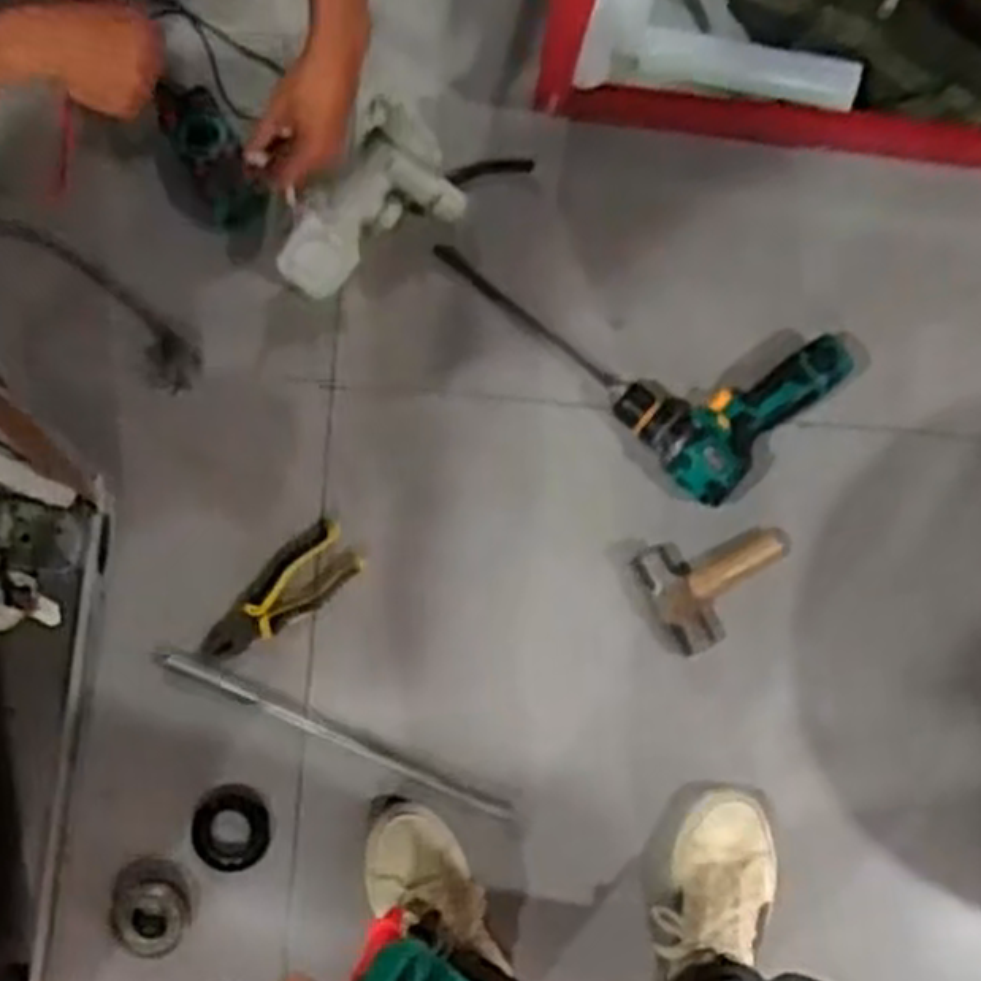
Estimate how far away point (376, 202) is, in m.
1.227
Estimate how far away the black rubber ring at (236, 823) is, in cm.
129.6
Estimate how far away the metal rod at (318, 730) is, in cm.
128.2
